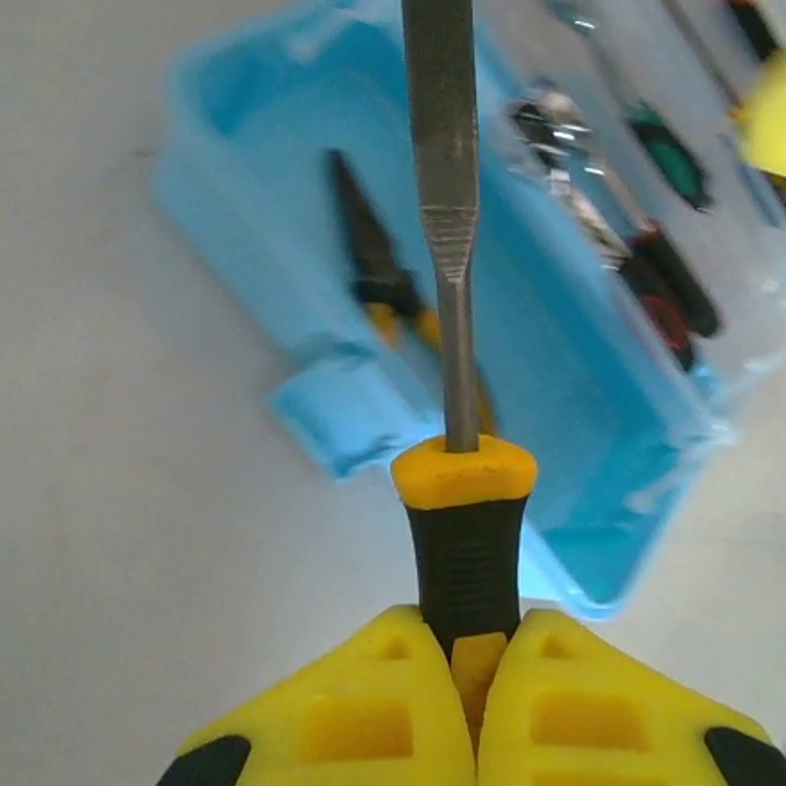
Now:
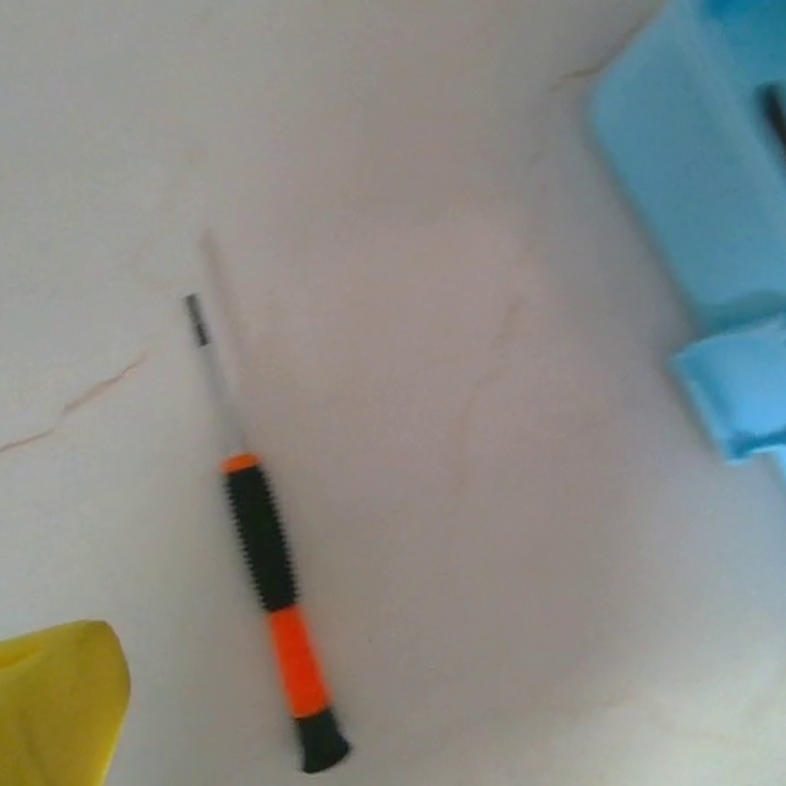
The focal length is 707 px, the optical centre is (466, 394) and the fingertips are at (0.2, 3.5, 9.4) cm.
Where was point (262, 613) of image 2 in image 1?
out of view
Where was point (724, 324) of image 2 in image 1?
[301, 364]
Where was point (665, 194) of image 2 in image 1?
[228, 259]
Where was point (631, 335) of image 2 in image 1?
[228, 383]
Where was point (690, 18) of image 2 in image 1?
[197, 132]
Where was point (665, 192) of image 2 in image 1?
[228, 258]
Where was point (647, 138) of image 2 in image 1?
[200, 217]
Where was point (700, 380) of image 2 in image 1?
[294, 415]
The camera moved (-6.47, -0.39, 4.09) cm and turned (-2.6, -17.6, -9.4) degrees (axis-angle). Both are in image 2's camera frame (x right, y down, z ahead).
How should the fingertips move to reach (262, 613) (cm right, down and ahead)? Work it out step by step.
Same point in image 1: out of view, so can't triangulate
Estimated depth ≈ 21.3 cm
Right of the camera = (x - centre x) × depth / focal length = (262 - 466) × 21.3 / 707 = -6.1 cm
Down from the camera = (y - centre y) × depth / focal length = (613 - 394) × 21.3 / 707 = 6.6 cm
From the fingertips = (right, down, depth) - fingertips = (-6.1, 6.6, 21.3) - (0.2, 3.5, 9.4) = (-6.3, 3.1, 11.9) cm
Between the fingers? no
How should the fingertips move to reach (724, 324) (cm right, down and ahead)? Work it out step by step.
Same point in image 1: (301, 364)
Lens distortion: small
Without the rotation = (301, 364) rotated by (2.6, 17.6, 9.4) degrees = (530, 324)
Disparity in x = 530 - 724 = -194 px
Pixels from centre = 530 - 466 = 64 px
Depth = (focal length × move right - pixels from centre × move ahead) / disparity = (707 × (-6.47) - 64 × 4.09) / (-194) = (-4574.29 - 261.76) / (-194) = -4836.05 / (-194) = 24.9 cm
Right of the camera = (x - centre x) × depth / focal length = (724 - 466) × 24.9 / 707 = 9.1 cm
Down from the camera = (y - centre y) × depth / focal length = (324 - 394) × 24.9 / 707 = -2.5 cm
From the fingertips = (right, down, depth) - fingertips = (9.1, -2.5, 24.9) - (0.2, 3.5, 9.4) = (8.9, -6.0, 15.5) cm
Between the fingers? no
